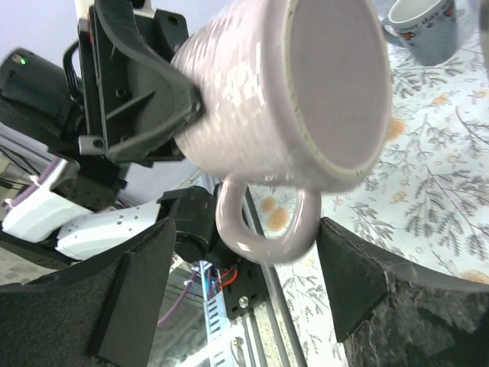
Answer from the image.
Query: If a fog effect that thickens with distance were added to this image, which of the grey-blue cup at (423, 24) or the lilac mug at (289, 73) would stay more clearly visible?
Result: the lilac mug
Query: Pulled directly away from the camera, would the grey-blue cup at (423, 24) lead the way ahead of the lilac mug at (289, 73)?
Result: yes
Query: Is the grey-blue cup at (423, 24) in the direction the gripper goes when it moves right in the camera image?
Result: yes
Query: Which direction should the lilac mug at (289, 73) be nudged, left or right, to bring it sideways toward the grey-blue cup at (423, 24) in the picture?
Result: right
